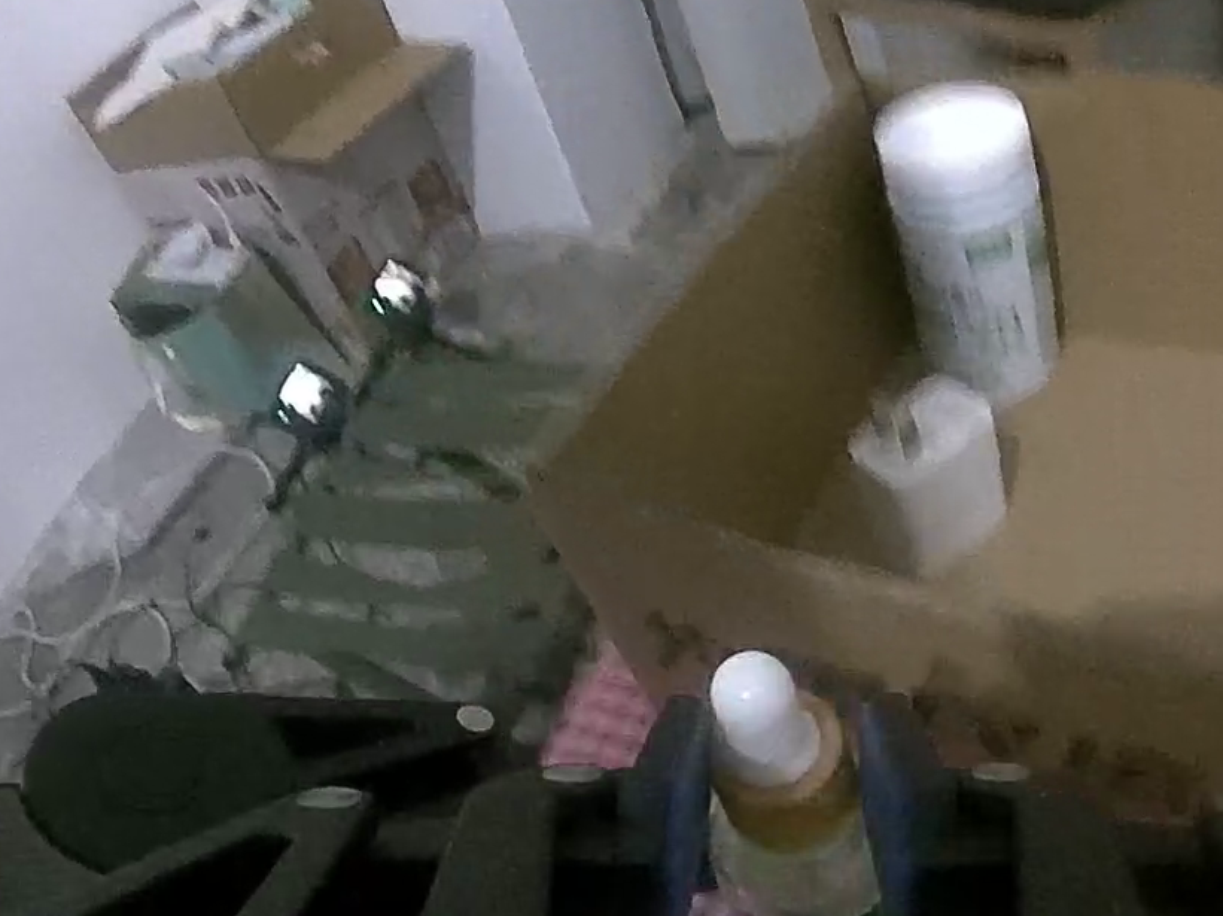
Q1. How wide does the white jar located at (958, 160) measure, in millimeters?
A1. 49 millimeters.

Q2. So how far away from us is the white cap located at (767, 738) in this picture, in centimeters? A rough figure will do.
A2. 13 centimeters.

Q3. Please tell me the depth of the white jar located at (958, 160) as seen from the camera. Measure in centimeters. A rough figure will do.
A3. 35 centimeters.

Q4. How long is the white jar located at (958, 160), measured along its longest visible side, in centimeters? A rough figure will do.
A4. 12 centimeters.

